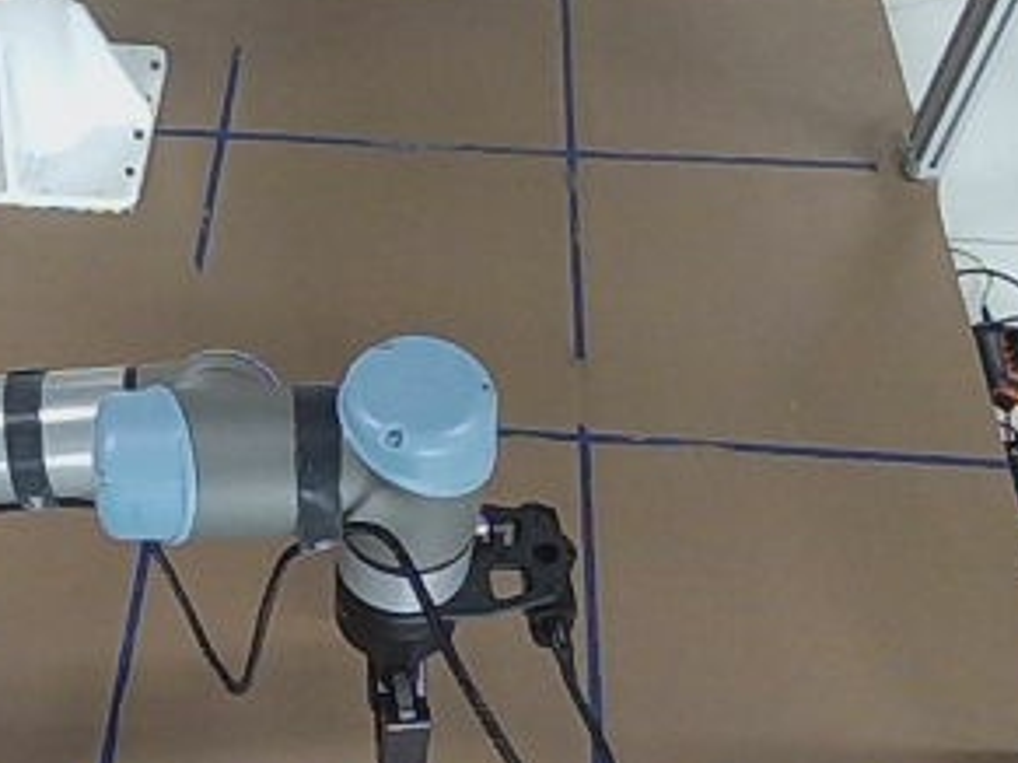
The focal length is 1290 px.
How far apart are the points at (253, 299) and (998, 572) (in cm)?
75.2
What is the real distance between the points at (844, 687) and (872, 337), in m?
0.400
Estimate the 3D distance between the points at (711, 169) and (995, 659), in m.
0.626
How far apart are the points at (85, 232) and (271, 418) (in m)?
0.847
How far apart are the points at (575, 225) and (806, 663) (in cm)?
53.9
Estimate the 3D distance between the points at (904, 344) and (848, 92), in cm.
38.6
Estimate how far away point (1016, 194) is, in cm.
158.0
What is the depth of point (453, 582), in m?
0.692
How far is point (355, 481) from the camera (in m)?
0.611
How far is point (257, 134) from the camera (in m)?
1.484
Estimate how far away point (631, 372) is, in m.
1.283
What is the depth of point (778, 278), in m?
1.360
